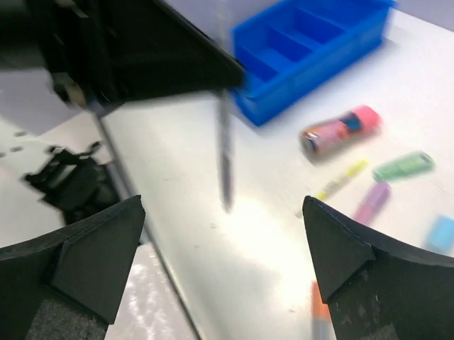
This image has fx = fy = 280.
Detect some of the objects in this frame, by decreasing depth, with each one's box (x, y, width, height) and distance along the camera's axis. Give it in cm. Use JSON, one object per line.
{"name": "blue plastic bin", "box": [233, 0, 161, 125], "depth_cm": 57.1}
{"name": "bottle with pink cap", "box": [300, 106, 81, 51], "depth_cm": 43.4}
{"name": "yellow marker", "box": [295, 159, 73, 59], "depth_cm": 42.8}
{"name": "green marker", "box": [372, 152, 63, 29], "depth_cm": 40.9}
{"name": "purple marker", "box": [353, 182, 38, 43], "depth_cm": 38.8}

